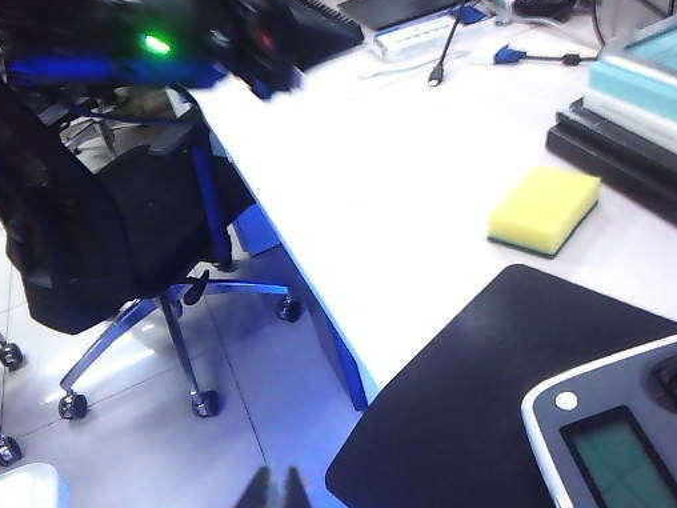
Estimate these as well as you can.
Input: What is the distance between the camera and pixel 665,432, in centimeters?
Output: The depth is 36.0 cm.
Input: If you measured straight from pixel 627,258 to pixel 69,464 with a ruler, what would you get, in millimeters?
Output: Estimated: 1400 mm.
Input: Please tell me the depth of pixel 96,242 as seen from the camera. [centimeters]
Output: About 119.7 cm.
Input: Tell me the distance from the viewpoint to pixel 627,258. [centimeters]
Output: It's about 55.4 cm away.
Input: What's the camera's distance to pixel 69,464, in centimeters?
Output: Maybe 148.6 cm.
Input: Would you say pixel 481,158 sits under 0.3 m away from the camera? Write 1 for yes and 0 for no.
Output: 0
